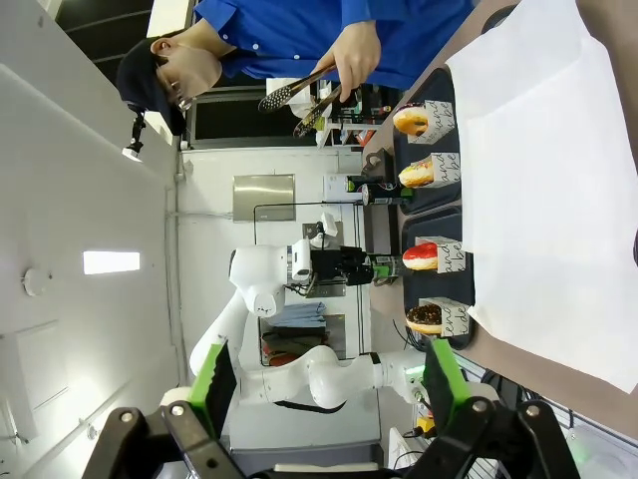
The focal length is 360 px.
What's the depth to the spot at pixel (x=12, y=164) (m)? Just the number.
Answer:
1.545
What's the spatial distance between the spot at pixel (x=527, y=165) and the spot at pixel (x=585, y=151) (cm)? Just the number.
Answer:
9.4
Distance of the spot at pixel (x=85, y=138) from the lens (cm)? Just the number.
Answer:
234.5
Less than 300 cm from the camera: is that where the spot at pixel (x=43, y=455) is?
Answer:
yep
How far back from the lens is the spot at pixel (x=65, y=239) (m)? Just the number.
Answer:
2.113
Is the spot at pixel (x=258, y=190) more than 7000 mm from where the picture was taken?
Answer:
nope
